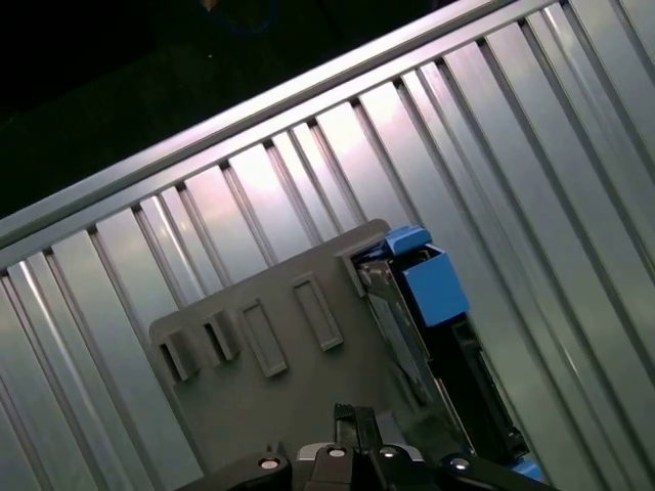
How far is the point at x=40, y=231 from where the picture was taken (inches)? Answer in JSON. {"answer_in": 12.7}
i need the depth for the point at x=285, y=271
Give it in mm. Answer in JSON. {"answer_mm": 318}
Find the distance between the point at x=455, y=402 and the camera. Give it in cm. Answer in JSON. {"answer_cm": 17.1}
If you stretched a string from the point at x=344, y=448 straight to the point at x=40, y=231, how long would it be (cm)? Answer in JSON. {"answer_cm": 32.5}
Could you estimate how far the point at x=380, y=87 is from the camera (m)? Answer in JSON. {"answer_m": 0.335}
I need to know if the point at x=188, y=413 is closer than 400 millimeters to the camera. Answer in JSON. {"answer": true}
